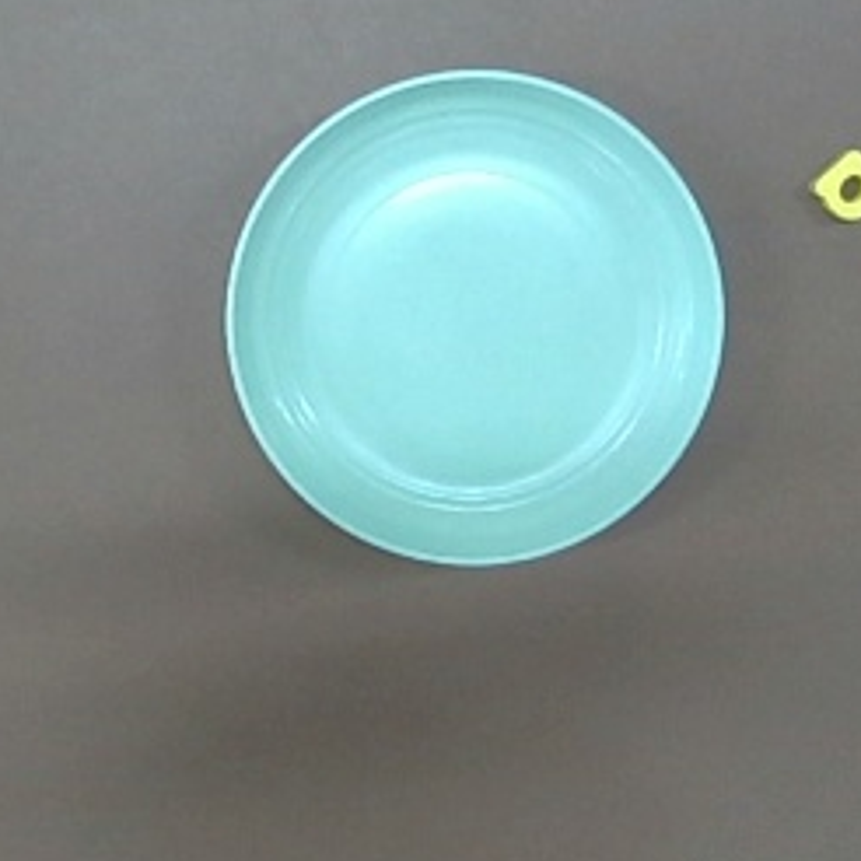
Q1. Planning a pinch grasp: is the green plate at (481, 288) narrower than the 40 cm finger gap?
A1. Yes.

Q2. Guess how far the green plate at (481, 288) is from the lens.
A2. Approximately 55.5 cm.

